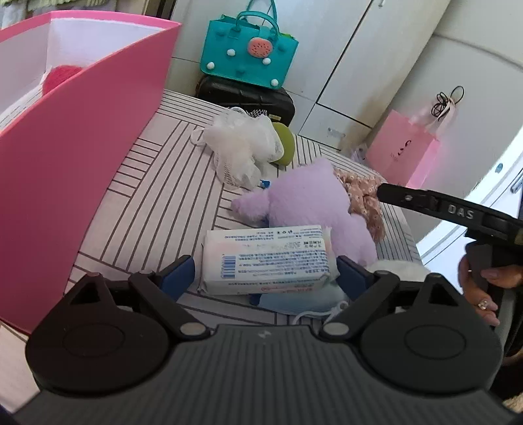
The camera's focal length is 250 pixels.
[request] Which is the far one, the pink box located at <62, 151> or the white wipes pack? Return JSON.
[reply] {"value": "white wipes pack"}
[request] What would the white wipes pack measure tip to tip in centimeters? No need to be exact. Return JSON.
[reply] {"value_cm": 8}
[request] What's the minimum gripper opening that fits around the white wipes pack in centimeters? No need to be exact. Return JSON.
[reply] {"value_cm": 4}
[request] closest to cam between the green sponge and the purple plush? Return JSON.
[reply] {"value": "purple plush"}
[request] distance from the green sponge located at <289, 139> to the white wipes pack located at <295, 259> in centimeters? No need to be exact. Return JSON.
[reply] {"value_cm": 17}
